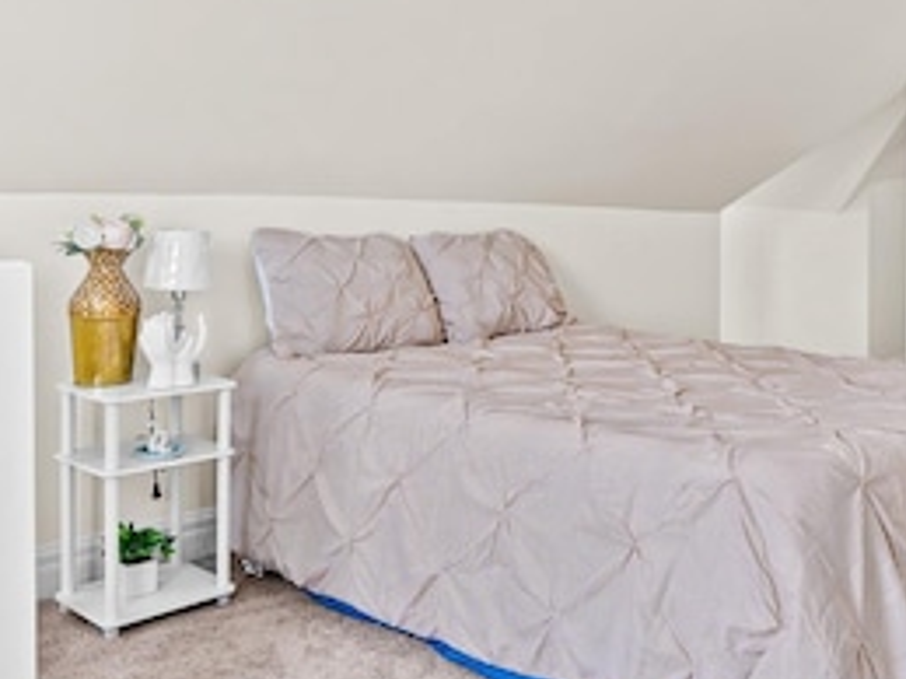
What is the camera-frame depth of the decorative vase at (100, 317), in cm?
275.8
